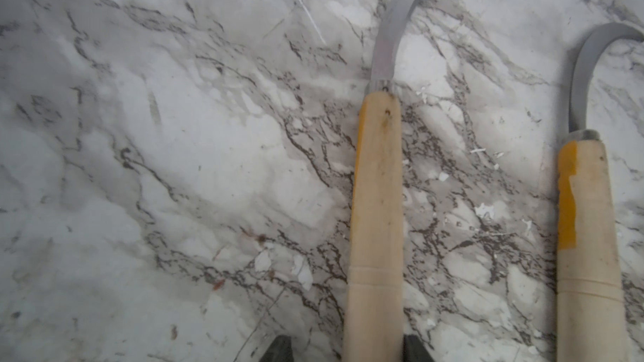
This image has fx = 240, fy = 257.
<question>What's the lateral misalignment of the wooden handle at 374,314 relative to the jaws, in inches?</question>
<answer>Right by 0.5 in.</answer>
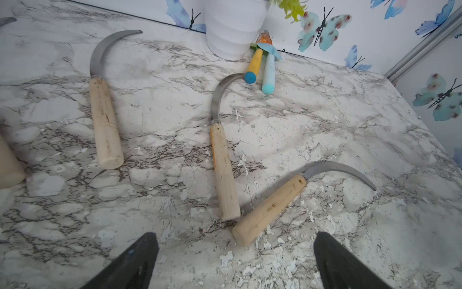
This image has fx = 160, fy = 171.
<question>What's the lateral misalignment of the pale wooden handle at 247,229 relative to the jaws, in inches?</question>
<answer>Right by 0.6 in.</answer>
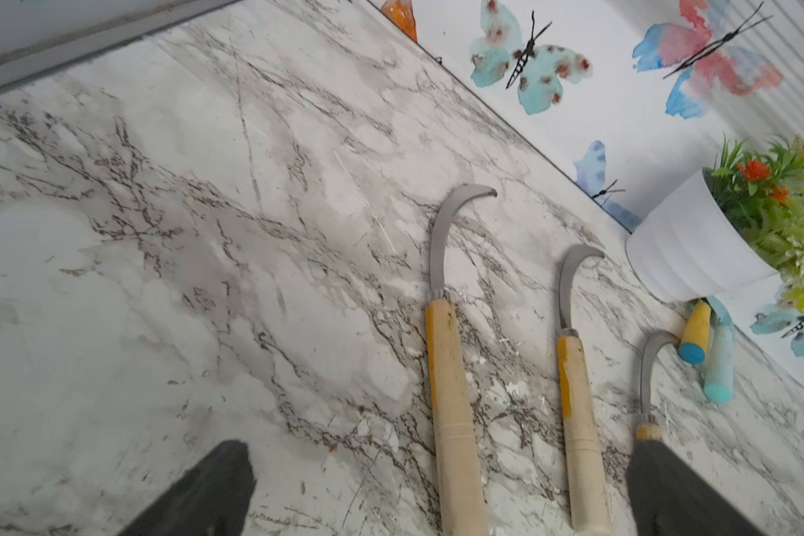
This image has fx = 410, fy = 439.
<question>What's the lateral misalignment of the blade at 471,191 relative to the jaws, in inches?</question>
<answer>Right by 1.4 in.</answer>
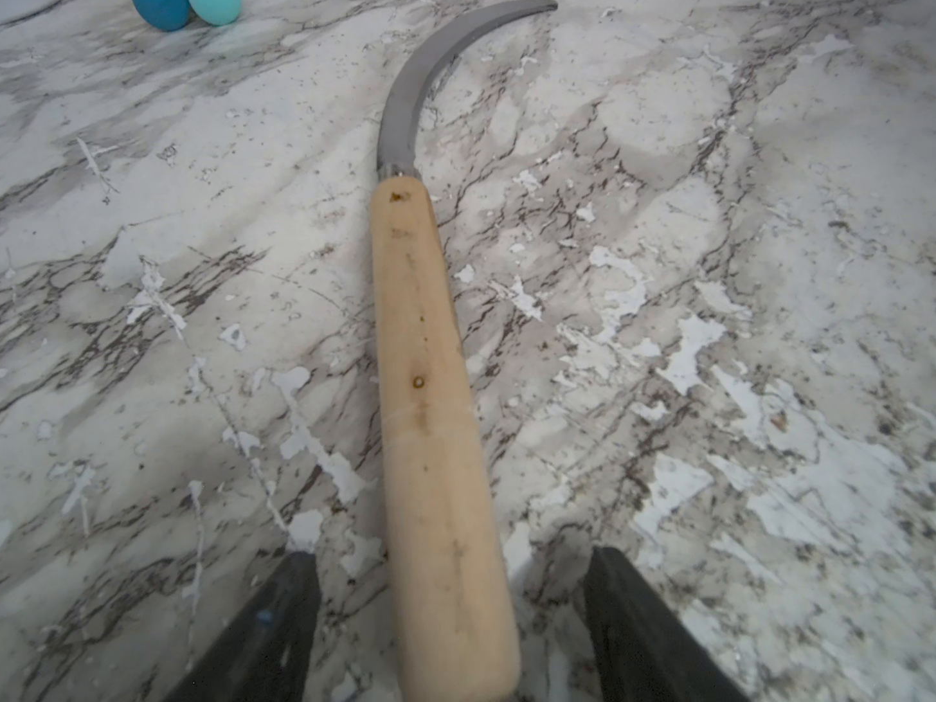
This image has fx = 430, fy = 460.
<question>What's the lateral misalignment of the sickle at 423,405 relative to the jaws, in inches?</question>
<answer>Left by 0.2 in.</answer>
